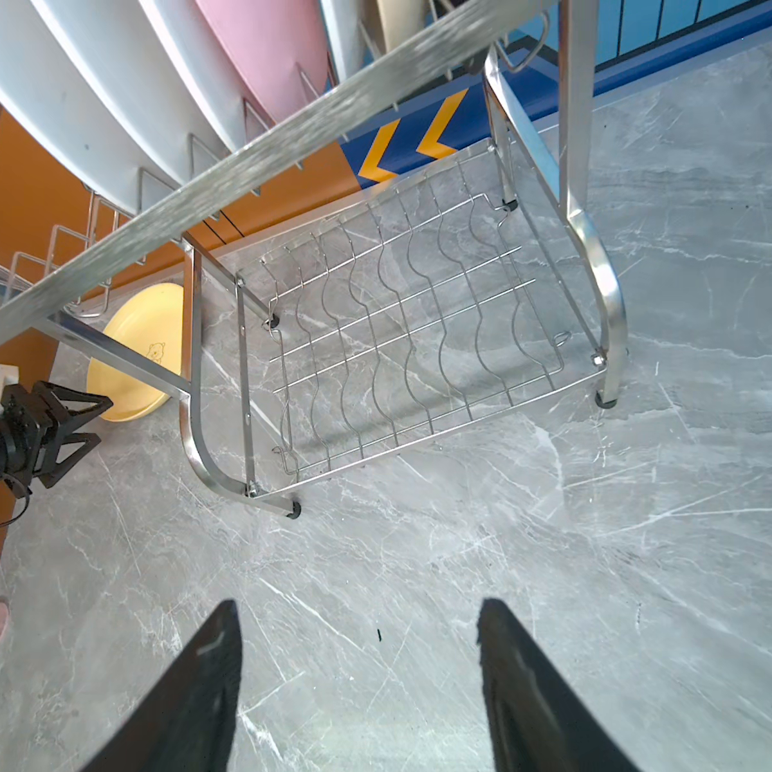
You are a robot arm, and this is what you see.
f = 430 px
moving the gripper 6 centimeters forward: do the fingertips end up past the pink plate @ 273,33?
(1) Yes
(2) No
2
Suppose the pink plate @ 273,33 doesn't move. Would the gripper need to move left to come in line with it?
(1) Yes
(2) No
1
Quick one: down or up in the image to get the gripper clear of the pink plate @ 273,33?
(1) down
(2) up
1
